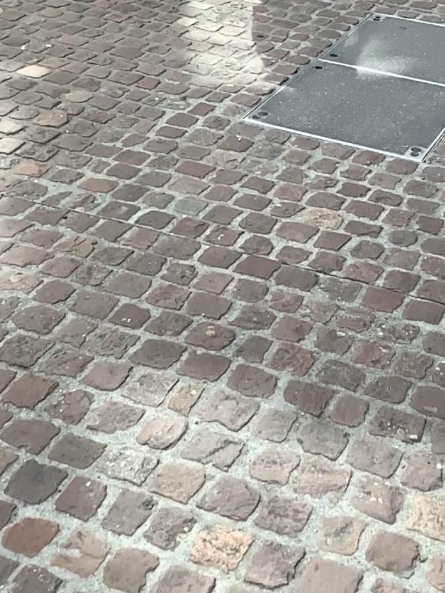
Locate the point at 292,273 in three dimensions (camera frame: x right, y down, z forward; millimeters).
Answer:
(181, -59, 2621)

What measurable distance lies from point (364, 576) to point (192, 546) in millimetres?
313

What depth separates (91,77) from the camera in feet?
12.1

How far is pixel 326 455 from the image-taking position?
2069 mm

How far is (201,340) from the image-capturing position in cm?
239

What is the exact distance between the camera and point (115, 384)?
2259mm

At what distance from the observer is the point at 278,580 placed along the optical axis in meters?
1.81

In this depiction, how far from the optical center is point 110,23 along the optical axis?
162 inches

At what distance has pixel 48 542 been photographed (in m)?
1.89

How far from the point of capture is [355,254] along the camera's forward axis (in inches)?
106

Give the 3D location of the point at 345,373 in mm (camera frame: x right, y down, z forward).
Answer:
(276, 174, 2285)

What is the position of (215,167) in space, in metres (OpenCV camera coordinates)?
(-0.02, -0.39, 3.12)

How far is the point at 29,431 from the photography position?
2131 mm
